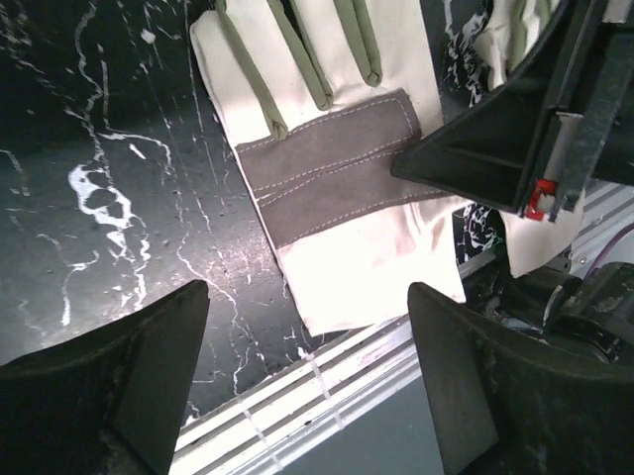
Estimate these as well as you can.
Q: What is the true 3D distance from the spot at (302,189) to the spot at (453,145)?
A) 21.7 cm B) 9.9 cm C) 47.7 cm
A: B) 9.9 cm
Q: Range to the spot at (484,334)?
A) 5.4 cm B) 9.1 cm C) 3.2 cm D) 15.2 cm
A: B) 9.1 cm
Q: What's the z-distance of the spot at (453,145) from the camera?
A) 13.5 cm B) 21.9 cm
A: B) 21.9 cm
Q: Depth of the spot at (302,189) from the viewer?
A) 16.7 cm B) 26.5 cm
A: B) 26.5 cm
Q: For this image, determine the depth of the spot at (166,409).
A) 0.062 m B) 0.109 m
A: B) 0.109 m
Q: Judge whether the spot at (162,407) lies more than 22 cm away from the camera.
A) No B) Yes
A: A) No
